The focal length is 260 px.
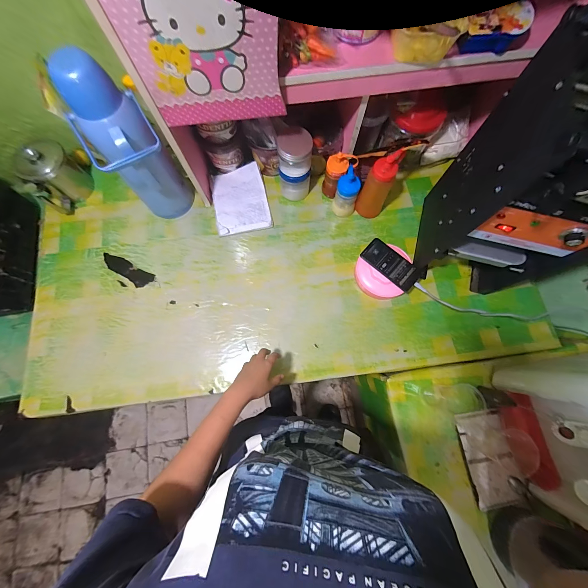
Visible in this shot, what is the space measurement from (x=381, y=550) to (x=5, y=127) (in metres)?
1.239

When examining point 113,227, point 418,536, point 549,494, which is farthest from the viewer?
point 113,227

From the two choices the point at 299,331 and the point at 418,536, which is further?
the point at 299,331

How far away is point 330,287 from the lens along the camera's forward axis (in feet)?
2.383

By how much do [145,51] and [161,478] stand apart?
633 mm

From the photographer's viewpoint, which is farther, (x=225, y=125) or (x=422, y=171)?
(x=422, y=171)

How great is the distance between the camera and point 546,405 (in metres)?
0.568

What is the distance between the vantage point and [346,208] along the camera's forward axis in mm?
758

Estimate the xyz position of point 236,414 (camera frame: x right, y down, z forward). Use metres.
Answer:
(-0.098, 0.204, 0.440)

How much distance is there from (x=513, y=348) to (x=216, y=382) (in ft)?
2.566

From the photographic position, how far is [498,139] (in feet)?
1.597

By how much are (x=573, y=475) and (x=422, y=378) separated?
0.315 meters

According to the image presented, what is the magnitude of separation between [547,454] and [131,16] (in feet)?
3.636

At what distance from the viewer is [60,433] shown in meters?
1.366

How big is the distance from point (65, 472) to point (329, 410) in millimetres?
1384

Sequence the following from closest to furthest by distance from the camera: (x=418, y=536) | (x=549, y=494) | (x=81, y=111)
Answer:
(x=418, y=536)
(x=81, y=111)
(x=549, y=494)

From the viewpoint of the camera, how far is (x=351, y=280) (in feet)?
2.419

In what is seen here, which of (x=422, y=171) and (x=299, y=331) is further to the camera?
(x=422, y=171)

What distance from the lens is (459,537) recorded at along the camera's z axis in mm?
207

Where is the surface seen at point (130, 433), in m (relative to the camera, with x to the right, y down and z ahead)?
(-0.845, 0.719, 1.334)

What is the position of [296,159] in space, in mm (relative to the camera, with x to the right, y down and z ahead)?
(6, -348, 669)

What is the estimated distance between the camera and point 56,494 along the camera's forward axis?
1.288 meters

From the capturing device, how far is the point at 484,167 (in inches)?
20.34
